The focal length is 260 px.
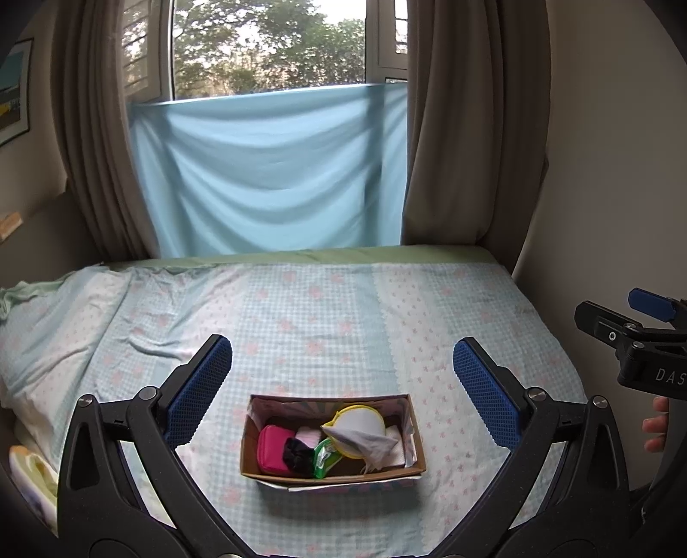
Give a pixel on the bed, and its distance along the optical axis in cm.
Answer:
(344, 309), 78.0 cm

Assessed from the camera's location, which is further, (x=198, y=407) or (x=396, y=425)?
(x=396, y=425)

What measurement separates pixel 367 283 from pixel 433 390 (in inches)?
16.41

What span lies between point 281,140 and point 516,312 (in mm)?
1092

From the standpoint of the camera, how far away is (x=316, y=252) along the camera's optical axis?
102.1cm

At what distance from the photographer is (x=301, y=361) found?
63.5cm

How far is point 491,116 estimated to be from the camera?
70.8 cm

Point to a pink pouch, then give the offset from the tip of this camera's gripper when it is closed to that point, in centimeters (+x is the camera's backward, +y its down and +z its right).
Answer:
(273, 447), offset (-26.9, 31.7, -13.4)

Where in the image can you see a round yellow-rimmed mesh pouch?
(359, 425)

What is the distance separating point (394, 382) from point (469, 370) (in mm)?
548

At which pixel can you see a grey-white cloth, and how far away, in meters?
(369, 447), 0.392 meters

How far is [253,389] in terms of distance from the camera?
562mm

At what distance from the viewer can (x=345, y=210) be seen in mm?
1197

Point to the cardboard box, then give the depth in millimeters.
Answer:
[333, 472], 399 millimeters

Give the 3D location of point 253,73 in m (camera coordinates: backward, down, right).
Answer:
(-0.822, -0.765, -0.367)

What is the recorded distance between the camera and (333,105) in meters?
0.923

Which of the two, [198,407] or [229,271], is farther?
[229,271]

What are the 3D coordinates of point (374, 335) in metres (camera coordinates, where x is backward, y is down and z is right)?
(-0.702, 0.201, 0.084)

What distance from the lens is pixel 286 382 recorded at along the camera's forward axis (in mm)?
584

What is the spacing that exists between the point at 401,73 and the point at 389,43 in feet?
0.478

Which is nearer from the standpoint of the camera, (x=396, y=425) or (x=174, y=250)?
(x=396, y=425)

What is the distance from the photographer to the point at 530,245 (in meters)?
0.948
